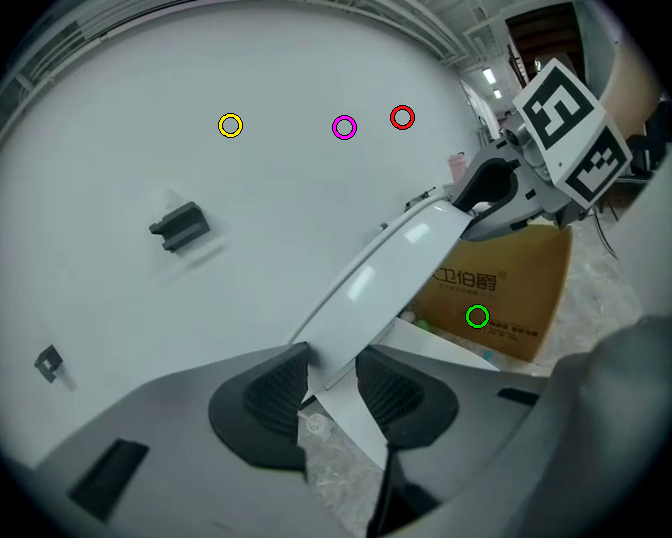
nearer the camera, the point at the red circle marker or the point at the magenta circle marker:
The point at the magenta circle marker.
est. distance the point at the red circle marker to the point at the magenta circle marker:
607 mm.
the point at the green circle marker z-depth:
659 mm.
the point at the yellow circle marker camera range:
470 mm.
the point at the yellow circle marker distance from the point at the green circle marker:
1390 mm.
